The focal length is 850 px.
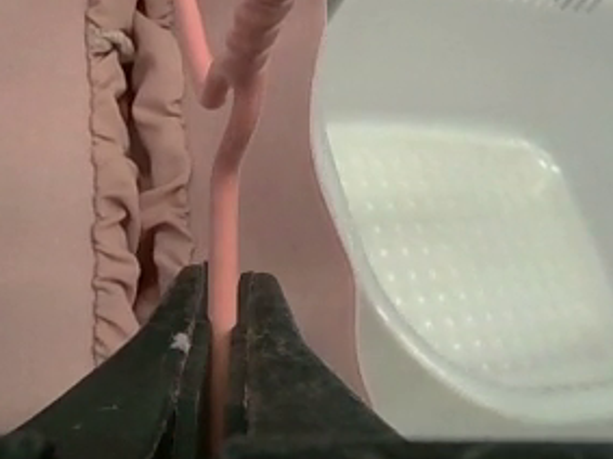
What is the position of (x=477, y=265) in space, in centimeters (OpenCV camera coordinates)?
(12.2, 2.5, 61.6)

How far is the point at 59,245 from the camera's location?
0.192 m

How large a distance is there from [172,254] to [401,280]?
388mm

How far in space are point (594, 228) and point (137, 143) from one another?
0.529 meters

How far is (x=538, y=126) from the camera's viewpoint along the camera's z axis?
682mm

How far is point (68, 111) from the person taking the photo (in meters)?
0.201

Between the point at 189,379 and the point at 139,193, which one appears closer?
the point at 189,379

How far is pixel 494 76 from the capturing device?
0.631m

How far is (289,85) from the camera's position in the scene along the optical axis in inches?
8.05

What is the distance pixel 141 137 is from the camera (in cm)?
21.2

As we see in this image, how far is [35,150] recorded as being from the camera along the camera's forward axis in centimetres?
19.3

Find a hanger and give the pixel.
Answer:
(224,185)

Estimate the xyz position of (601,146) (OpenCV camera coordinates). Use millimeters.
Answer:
(226, -65, 662)

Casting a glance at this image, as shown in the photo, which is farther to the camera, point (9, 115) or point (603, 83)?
point (603, 83)

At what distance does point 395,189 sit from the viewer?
61.4 centimetres

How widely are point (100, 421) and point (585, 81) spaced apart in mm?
615

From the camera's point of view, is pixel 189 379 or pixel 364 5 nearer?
pixel 189 379

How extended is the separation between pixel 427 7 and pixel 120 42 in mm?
364
